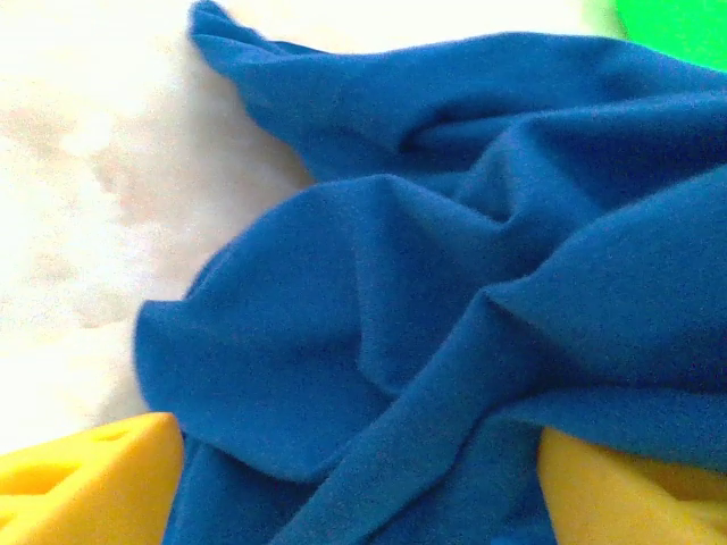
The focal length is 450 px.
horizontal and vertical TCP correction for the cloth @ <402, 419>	8 millimetres to the right / 8 millimetres up.
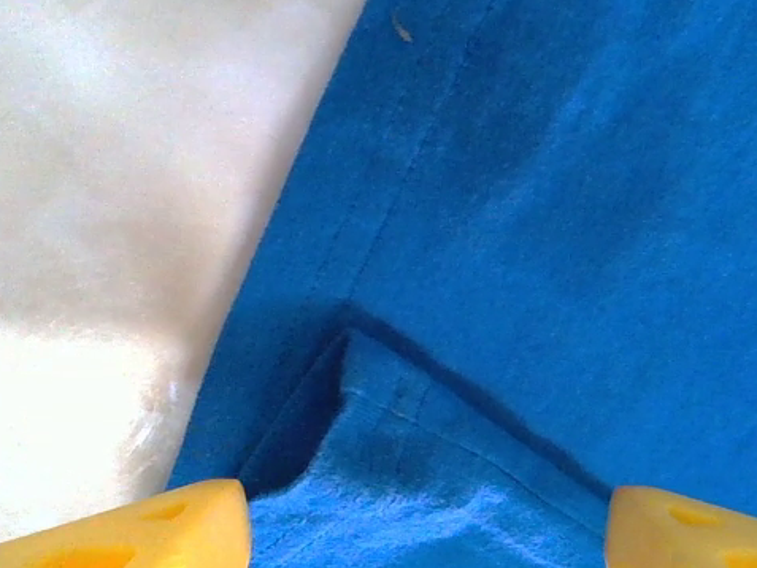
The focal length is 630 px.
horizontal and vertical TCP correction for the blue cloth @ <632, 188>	38 millimetres to the right / 38 millimetres up.
